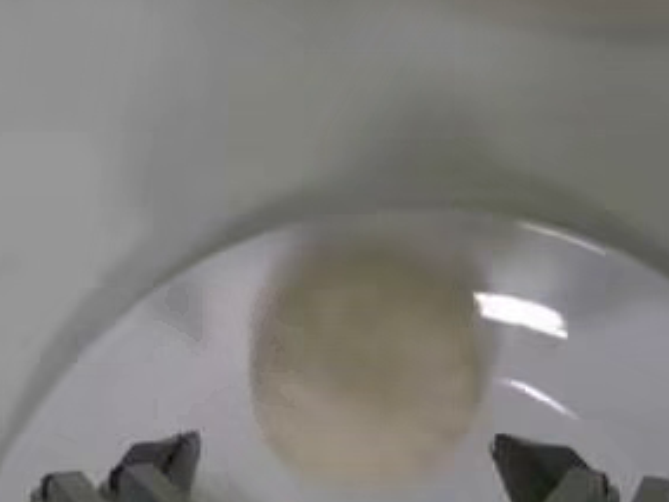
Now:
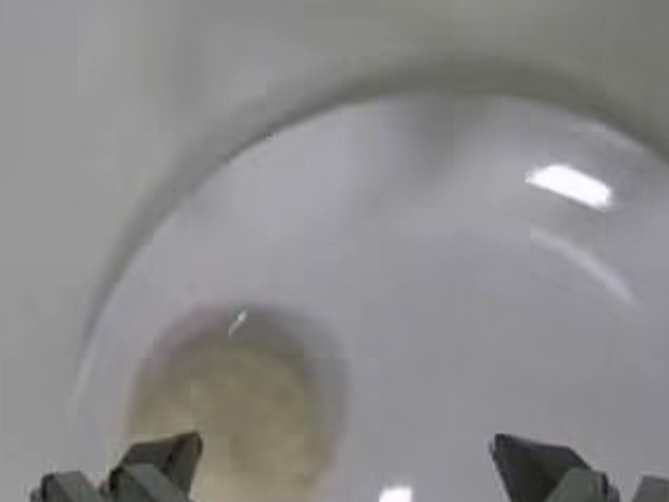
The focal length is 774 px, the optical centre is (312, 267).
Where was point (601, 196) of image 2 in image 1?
[566, 315]
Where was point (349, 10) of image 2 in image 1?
[249, 126]
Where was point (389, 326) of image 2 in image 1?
[330, 494]
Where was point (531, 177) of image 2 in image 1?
[478, 300]
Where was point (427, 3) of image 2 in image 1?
[338, 108]
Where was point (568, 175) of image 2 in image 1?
[523, 294]
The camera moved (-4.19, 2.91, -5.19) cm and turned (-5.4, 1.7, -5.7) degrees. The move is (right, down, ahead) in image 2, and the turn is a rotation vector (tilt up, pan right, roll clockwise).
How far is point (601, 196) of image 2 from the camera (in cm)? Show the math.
Match in image 1: (566, 315)
Lens distortion: small
Without the rotation = (566, 315) rotated by (5.4, -1.7, 5.7) degrees = (538, 266)
Shift in y = 266 - 196 = 70 px
Pixels from centre = 266 - 267 = -1 px
Depth = (focal length * move down - pixels from centre * move ahead) / shift = (774 * 2.91 - (-1) * (-5.19)) / 70 = (2252.34 - 5.19) / 70 = 2247.15 / 70 = 32.1 cm
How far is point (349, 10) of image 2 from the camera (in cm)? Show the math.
Match in image 1: (249, 126)
Lens distortion: small
Without the rotation = (249, 126) rotated by (5.4, -1.7, 5.7) degrees = (243, 42)
Shift in x = 243 - 349 = -106 px
Pixels from centre = 243 - 312 = -69 px
Depth = (focal length * move right - pixels from centre * move ahead) / shift = (774 * (-4.19) - (-69) * (-5.19)) / (-106) = (-3243.06 - 358.11) / (-106) = -3601.17 / (-106) = 34.0 cm
